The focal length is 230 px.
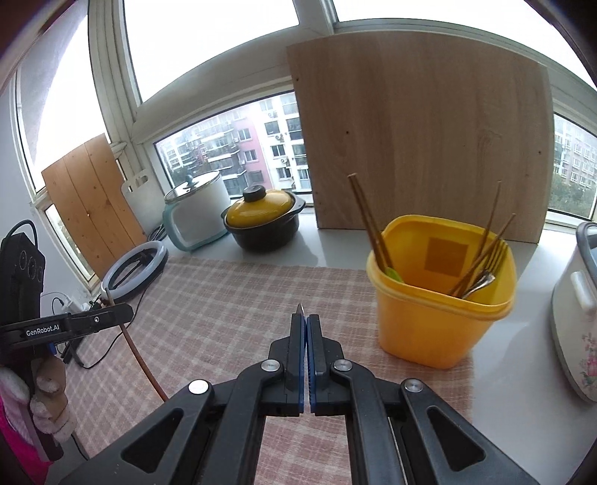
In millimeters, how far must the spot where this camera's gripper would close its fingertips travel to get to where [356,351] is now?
183

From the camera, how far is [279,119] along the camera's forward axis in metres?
0.504

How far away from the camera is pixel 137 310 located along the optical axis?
420mm

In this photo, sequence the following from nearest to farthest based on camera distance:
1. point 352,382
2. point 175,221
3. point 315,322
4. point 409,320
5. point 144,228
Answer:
point 352,382 < point 315,322 < point 409,320 < point 175,221 < point 144,228

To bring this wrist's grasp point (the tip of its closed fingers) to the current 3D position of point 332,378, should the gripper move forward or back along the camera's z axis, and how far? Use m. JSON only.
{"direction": "back", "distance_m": 0.053}

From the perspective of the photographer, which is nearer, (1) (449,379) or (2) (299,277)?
(1) (449,379)

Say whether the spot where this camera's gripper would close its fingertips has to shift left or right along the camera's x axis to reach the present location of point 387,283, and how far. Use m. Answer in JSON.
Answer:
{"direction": "right", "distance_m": 0.068}

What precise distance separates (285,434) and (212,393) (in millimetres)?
211

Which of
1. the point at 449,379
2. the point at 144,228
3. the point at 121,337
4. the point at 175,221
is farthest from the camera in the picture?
the point at 144,228

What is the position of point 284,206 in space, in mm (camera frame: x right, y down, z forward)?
(-32, -104, 452)

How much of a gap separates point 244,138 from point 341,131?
31.9cm

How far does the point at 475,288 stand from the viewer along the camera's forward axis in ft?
0.633

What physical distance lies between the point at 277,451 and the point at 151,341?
1.000 ft

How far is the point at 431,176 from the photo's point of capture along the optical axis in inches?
14.14

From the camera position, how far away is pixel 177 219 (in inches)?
19.29

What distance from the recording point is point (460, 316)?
5.63 inches

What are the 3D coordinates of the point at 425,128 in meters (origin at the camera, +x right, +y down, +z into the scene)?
(0.222, -0.231, 0.313)

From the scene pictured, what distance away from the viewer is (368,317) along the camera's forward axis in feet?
1.016

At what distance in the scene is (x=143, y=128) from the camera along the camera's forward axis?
1.752ft

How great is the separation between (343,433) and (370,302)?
193 mm

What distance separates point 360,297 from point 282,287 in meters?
0.133

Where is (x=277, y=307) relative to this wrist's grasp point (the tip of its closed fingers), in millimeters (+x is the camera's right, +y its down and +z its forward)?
(-38, 42, 231)

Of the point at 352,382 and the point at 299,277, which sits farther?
the point at 299,277

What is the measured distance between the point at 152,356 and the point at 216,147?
1.922ft

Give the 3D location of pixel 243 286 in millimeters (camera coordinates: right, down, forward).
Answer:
(-105, 51, 414)

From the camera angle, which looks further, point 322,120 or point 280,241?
point 280,241

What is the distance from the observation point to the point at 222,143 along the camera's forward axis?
0.592 meters
